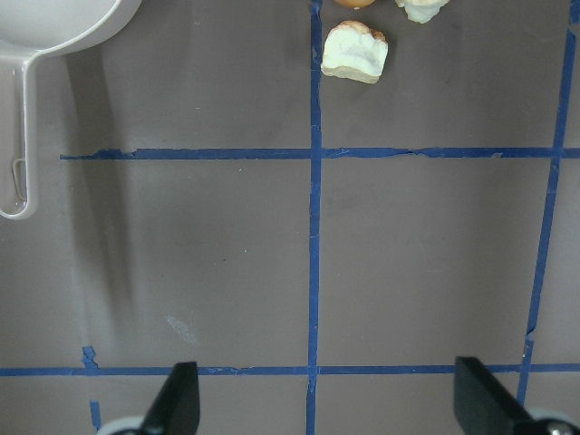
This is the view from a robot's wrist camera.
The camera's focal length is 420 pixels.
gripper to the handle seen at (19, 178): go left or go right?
Left
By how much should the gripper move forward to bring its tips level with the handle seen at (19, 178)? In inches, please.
7 inches
